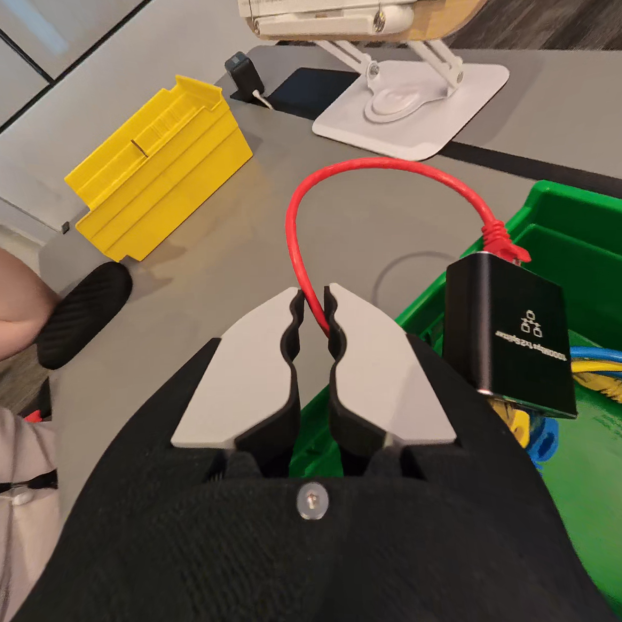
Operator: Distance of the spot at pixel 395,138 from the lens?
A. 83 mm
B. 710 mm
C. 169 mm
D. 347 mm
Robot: D
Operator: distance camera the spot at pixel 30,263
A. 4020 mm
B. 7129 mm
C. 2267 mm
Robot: C
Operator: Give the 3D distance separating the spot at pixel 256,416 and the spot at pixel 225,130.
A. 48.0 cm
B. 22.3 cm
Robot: A
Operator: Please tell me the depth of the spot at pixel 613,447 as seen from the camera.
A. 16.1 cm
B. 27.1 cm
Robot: A
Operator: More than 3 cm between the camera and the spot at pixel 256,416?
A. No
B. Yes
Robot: B
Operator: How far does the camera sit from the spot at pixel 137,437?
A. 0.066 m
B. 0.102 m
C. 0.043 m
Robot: A
